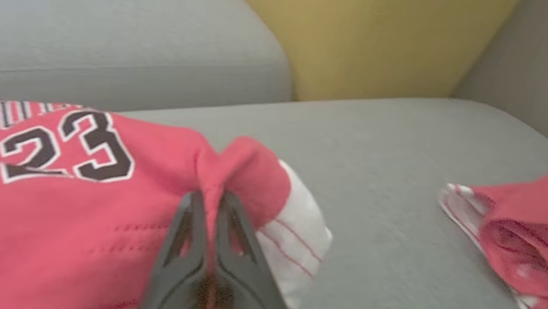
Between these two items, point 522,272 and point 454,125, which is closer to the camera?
point 522,272

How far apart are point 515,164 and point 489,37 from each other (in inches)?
12.07

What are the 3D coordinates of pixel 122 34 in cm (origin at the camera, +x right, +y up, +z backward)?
(-20.0, 16.0, -51.7)

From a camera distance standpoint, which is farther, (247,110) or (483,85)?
(483,85)

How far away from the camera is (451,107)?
634 millimetres

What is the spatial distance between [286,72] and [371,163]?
0.990 feet

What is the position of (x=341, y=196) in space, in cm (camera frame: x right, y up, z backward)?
(5.7, -3.7, -36.6)

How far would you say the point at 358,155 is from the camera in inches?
16.83

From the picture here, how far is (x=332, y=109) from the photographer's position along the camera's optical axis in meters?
0.507

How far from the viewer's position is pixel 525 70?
742 millimetres

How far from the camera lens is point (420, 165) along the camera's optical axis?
45.0 cm

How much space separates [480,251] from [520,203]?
0.168 ft

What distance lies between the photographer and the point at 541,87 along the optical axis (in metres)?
0.726

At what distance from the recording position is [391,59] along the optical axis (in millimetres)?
654

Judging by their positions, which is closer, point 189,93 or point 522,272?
point 522,272

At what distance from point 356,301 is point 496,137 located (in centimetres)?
39.9

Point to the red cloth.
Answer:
(9,224)

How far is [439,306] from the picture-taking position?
1.015 ft
